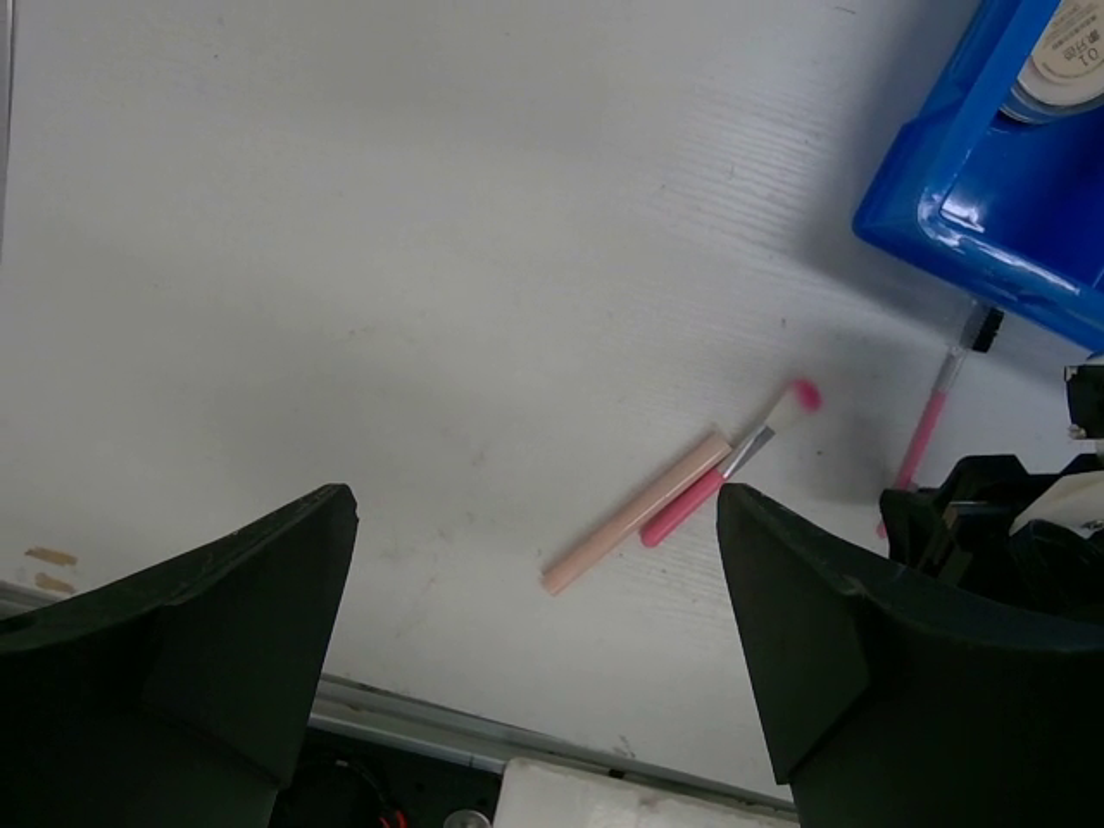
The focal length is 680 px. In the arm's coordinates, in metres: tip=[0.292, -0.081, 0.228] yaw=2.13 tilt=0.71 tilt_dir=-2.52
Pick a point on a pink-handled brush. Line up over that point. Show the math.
Pink-handled brush: pixel (799, 401)
Going straight down, the gripper lands at: (568, 379)
Gap right in the picture ≈ 0.122 m
Gap up in the picture ≈ -0.011 m
Picture right, in the arm's axes = (cos(yaw), sin(yaw)) = (cos(2.13), sin(2.13)) = (-0.531, 0.848)
Picture up, in the arm's axes = (-sin(yaw), cos(yaw)) = (-0.848, -0.531)
Move = gap right · picture right + gap up · picture up = 0.122 · (-0.531, 0.848) + (-0.011) · (-0.848, -0.531) = (-0.055, 0.109) m
New position = tip + move = (0.292, -0.081) + (-0.055, 0.109) = (0.237, 0.028) m
Length of the move = √((-0.055)² + 0.109²) = 0.122 m
Lined up to begin with (within 0.02 m)? 0.122 ≥ 0.02, so no
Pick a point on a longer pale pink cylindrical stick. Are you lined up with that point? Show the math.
Longer pale pink cylindrical stick: pixel (715, 447)
Going straight down, the gripper lands at: (568, 379)
Gap right in the picture ≈ 0.078 m
Gap up in the picture ≈ -0.036 m
Picture right, in the arm's axes = (cos(yaw), sin(yaw)) = (cos(2.13), sin(2.13)) = (-0.531, 0.848)
Picture up, in the arm's axes = (-sin(yaw), cos(yaw)) = (-0.848, -0.531)
Move = gap right · picture right + gap up · picture up = 0.078 · (-0.531, 0.848) + (-0.036) · (-0.848, -0.531) = (-0.011, 0.085) m
New position = tip + move = (0.292, -0.081) + (-0.011, 0.085) = (0.281, 0.004) m
Length of the move = √((-0.011)² + 0.085²) = 0.086 m
Lined up (within 0.02 m)? 0.086 ≥ 0.02, so no
